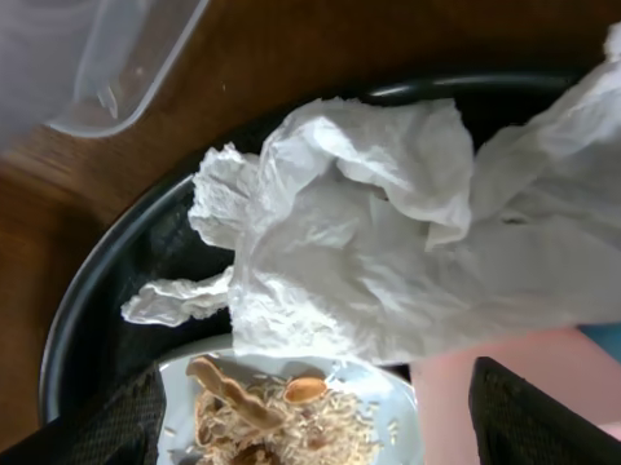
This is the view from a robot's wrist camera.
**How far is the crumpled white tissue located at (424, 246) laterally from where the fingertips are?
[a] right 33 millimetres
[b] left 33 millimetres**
a

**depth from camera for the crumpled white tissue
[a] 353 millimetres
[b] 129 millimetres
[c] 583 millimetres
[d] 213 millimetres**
b

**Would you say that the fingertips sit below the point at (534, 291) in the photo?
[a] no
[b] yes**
b

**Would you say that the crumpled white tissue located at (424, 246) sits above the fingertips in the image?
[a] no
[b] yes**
b

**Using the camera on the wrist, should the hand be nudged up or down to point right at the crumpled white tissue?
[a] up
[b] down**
a

